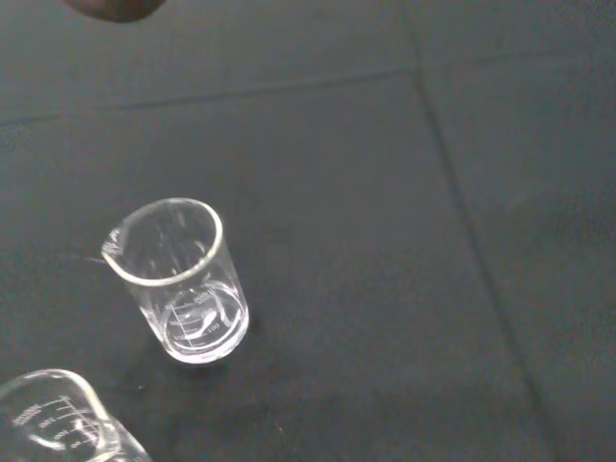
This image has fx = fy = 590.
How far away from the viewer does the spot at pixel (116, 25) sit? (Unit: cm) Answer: about 74.4 cm
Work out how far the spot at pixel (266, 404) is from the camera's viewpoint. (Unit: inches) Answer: about 14.9 in
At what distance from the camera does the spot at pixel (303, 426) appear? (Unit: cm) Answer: about 36.5 cm
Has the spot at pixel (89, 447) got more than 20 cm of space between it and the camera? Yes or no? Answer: yes
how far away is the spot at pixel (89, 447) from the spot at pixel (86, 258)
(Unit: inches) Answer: about 7.3 in
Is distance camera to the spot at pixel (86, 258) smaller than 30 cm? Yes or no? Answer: no
